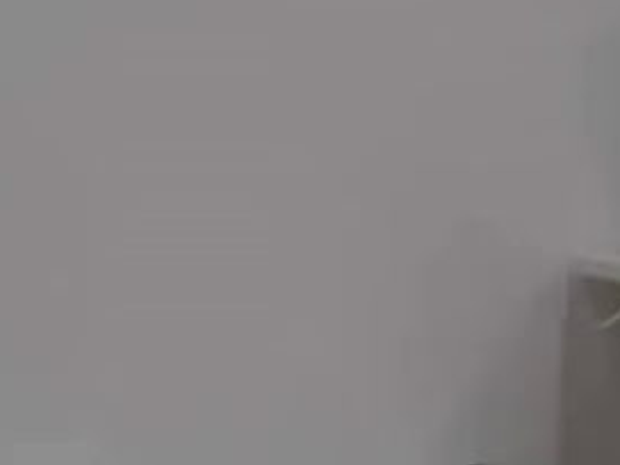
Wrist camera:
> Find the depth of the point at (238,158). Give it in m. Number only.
0.685
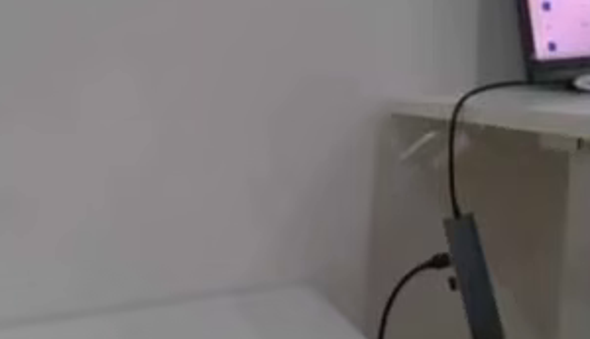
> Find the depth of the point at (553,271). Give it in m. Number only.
0.844
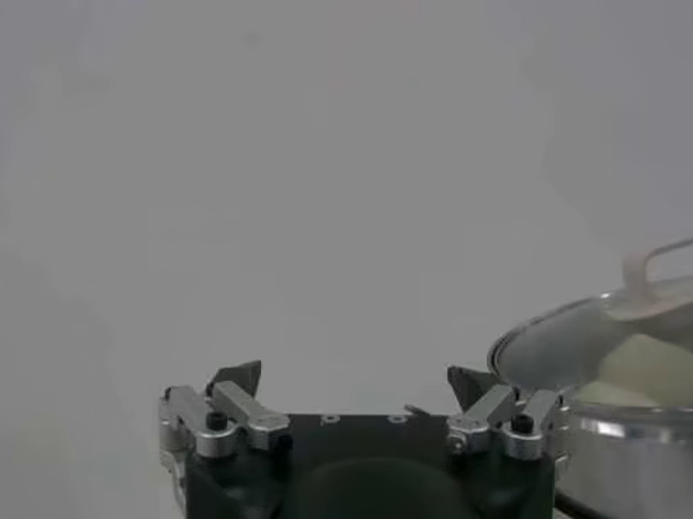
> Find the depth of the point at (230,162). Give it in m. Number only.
0.567
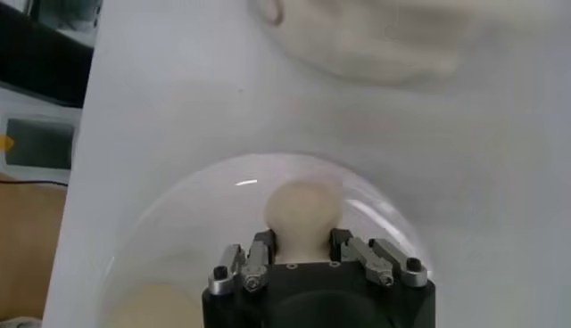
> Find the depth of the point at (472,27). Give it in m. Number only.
0.333
